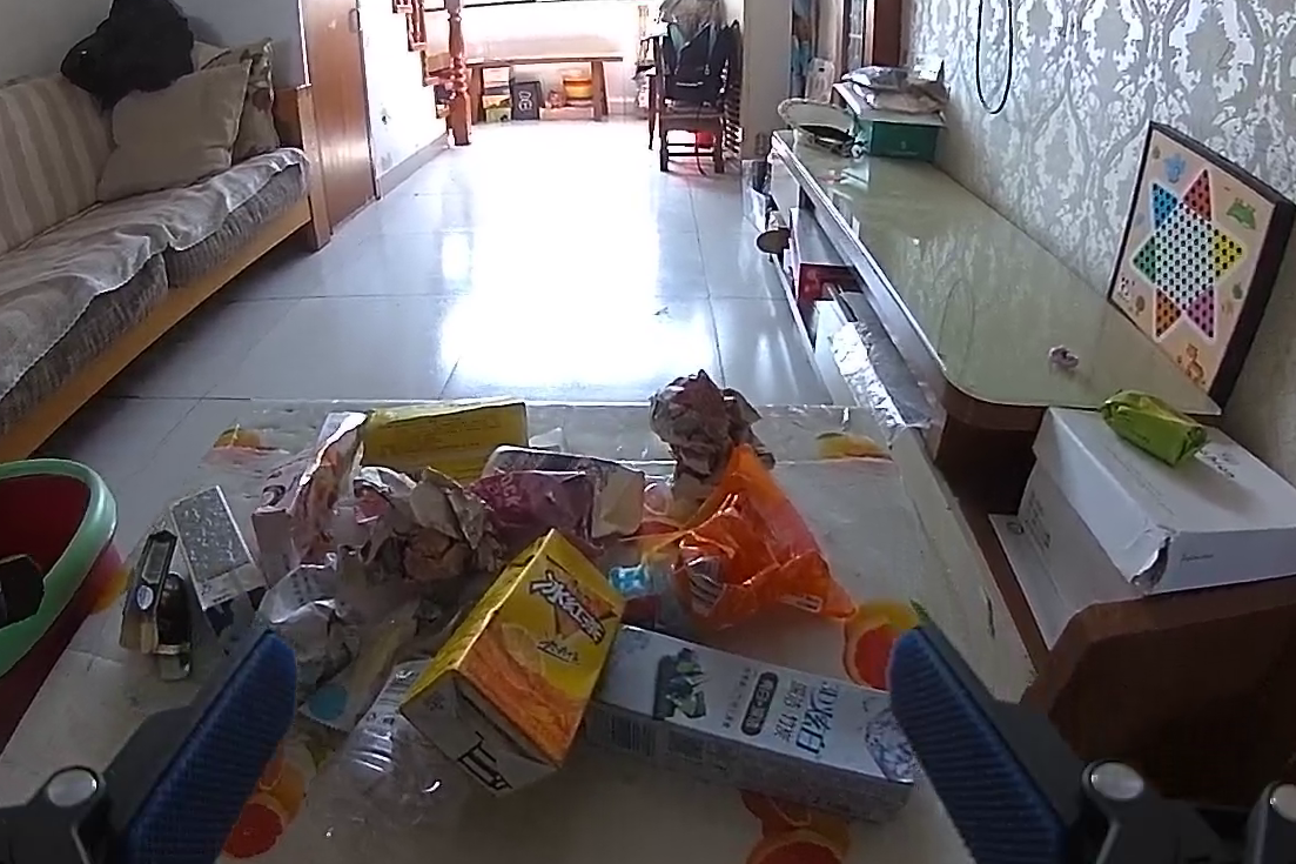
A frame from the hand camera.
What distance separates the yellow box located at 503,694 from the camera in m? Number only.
0.246
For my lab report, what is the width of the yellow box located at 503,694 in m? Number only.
0.061
